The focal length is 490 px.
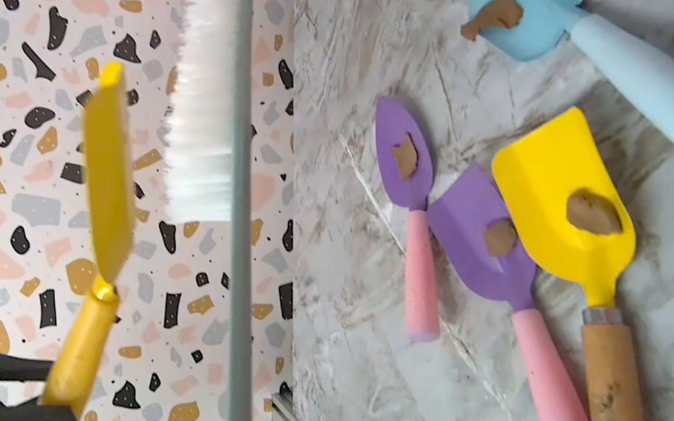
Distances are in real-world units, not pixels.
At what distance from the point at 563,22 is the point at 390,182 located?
20.1cm

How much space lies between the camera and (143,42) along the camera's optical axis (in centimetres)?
71.9

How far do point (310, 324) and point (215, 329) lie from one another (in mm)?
189

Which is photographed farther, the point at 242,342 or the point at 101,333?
the point at 101,333

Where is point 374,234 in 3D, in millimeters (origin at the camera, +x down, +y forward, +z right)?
(23, 528, 34)

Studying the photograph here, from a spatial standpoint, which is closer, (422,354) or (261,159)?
(422,354)

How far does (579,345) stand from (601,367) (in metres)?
0.041

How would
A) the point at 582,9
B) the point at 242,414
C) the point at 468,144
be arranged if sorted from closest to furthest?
the point at 242,414 < the point at 582,9 < the point at 468,144

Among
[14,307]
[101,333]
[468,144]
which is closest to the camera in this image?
[101,333]

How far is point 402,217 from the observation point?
48.6 cm

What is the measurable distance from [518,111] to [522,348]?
147mm

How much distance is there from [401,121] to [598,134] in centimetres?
17.9

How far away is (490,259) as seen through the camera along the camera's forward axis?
0.381 m

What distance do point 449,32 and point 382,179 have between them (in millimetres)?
136

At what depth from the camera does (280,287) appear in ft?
2.675

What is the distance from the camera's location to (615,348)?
0.945 ft

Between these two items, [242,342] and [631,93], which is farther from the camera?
[631,93]

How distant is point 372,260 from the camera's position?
0.531m

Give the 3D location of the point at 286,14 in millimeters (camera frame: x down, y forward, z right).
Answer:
(-304, 818, -89)

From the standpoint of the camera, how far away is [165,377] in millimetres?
740

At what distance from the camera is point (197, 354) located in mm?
761

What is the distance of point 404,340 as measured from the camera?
481 millimetres

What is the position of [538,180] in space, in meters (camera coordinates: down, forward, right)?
(-0.017, 0.337, 0.119)
